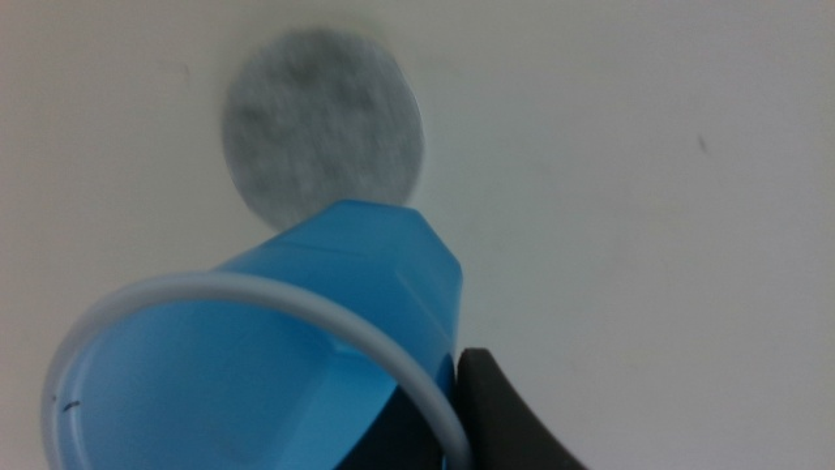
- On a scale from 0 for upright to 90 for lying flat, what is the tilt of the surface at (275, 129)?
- around 89°
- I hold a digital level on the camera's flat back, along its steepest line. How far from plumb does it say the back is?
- around 83°
